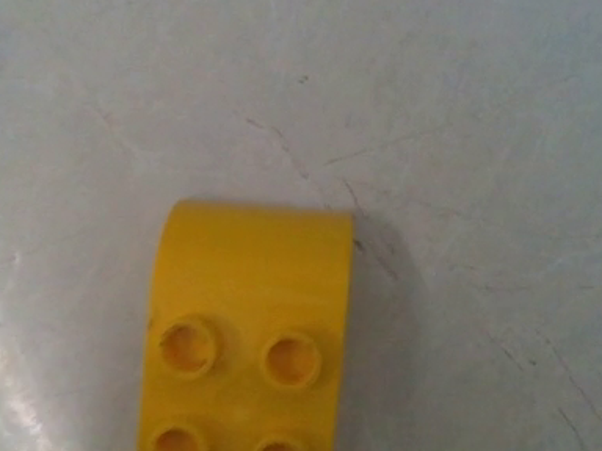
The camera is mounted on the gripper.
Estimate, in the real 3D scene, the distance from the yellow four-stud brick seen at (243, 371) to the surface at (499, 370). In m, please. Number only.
0.048

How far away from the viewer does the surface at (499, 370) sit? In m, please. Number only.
0.113

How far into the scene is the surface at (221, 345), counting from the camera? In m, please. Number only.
0.095

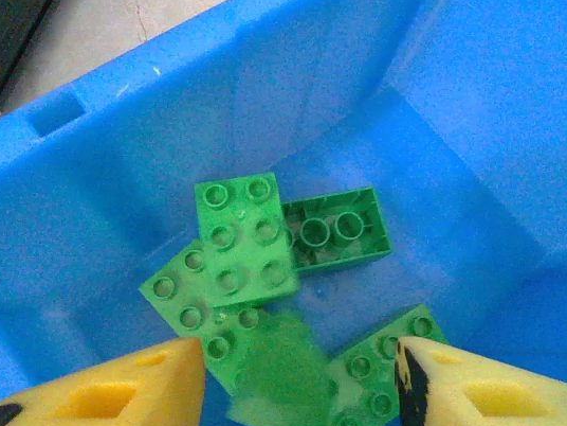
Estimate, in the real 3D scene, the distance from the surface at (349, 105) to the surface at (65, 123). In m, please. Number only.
0.147

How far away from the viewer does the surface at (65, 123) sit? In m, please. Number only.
0.092

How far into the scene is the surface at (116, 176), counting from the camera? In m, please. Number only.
0.121

